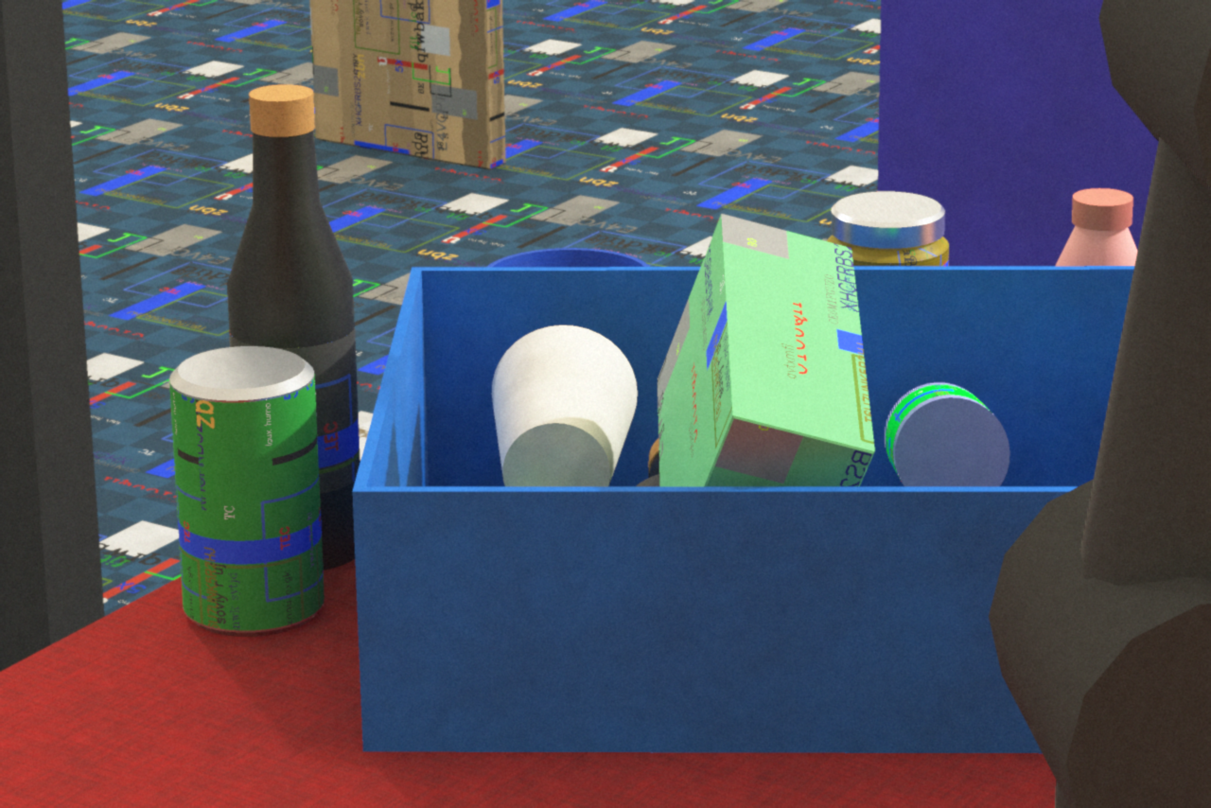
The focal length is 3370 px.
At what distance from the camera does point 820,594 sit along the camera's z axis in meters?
1.410

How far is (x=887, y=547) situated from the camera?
4.600 feet

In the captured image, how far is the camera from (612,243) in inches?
164.03

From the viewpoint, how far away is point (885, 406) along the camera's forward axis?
1.694m

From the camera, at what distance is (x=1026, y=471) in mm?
1704

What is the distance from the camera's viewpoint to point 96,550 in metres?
2.849

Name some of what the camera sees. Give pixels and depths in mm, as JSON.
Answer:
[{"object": "bottle", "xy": [945, 439], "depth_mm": 1543}, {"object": "cup", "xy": [562, 409], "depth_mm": 1577}]

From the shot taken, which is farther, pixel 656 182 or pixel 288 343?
pixel 656 182

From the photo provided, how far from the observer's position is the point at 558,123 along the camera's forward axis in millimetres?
4685

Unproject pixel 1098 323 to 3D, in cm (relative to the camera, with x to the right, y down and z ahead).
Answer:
(24.6, -4.0, 167.6)

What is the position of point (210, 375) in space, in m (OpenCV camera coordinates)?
(-0.180, -0.013, 1.531)

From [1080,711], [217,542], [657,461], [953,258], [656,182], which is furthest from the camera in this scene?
[656,182]

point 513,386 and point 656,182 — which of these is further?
point 656,182

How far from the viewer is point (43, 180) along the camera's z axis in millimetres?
2706

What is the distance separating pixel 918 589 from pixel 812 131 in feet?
10.698

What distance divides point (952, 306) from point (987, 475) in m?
0.154

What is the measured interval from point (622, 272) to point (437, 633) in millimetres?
310

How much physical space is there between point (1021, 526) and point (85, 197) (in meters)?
3.116
